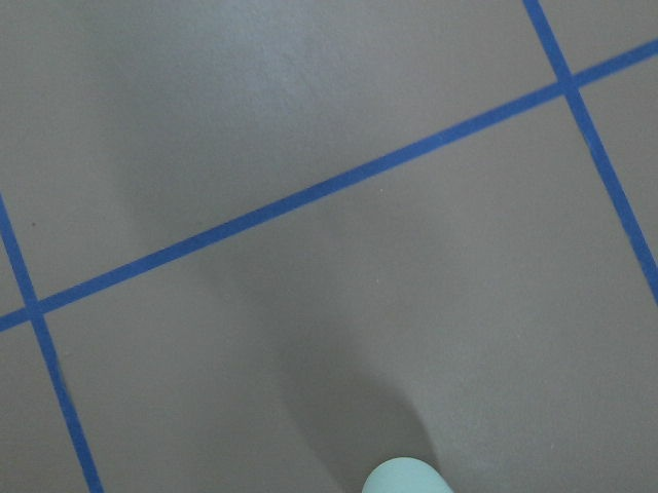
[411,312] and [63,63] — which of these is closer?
[411,312]

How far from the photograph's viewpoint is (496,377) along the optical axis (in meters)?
0.31

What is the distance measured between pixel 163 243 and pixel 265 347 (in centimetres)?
10.1

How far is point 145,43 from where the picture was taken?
33.9 centimetres

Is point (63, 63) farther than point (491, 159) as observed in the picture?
Yes

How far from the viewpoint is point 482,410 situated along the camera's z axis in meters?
0.31

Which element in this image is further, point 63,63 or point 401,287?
point 63,63

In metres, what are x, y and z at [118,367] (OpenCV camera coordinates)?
(-0.146, 0.085, 0.329)

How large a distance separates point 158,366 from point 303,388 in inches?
4.00

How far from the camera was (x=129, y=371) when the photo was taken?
0.33 meters

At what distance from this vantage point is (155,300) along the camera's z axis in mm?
330

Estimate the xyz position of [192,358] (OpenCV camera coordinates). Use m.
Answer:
(-0.094, 0.079, 0.326)

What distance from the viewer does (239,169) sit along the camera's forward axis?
331 mm

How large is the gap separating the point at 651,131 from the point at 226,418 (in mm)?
345

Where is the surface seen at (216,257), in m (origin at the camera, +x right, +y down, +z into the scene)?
(-0.078, 0.009, 0.329)

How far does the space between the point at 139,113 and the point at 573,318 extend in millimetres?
330

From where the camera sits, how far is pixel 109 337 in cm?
33.1

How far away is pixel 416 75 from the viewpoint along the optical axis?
1.071 ft

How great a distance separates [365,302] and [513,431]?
12.9 cm

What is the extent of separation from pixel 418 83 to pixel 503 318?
0.17 meters

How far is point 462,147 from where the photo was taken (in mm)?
323
